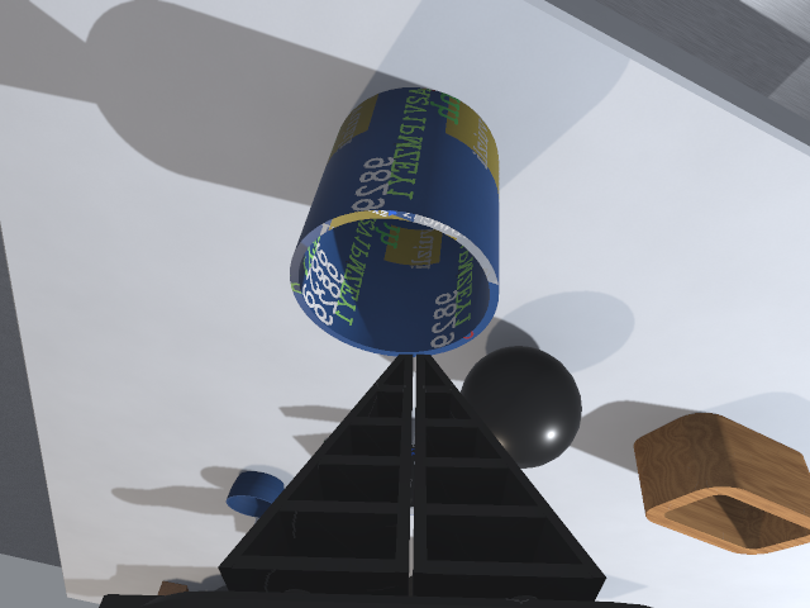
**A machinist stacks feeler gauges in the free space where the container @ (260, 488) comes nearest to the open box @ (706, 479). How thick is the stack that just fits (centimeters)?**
24.7

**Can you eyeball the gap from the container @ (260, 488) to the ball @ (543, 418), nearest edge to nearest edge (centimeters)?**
20.0

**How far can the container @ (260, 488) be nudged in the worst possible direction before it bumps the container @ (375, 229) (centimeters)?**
26.2

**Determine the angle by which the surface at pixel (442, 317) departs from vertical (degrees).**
0

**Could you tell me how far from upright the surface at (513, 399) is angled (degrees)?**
27

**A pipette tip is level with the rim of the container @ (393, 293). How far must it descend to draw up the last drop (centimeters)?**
6.0

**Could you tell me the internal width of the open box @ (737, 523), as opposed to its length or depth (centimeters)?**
3.8

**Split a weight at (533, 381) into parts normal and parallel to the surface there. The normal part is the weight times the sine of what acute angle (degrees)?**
10

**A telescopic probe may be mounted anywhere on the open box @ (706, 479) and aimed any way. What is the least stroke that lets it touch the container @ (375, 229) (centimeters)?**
17.5

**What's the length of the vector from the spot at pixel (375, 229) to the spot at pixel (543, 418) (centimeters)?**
10.3

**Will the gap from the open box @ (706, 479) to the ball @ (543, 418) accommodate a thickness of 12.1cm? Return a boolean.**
False

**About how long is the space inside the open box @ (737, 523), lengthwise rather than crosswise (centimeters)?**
7.1

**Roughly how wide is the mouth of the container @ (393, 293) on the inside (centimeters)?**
5.4

